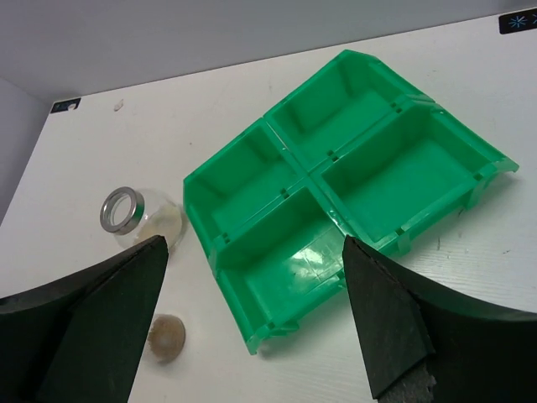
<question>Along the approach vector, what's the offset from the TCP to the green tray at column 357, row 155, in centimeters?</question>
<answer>around 20.9 cm</answer>
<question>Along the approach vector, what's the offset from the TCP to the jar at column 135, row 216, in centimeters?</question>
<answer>around 18.9 cm</answer>
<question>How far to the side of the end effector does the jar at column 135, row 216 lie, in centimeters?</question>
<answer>left: 17.7 cm</answer>
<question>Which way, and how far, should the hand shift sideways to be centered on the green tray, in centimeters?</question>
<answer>right: 10.9 cm</answer>
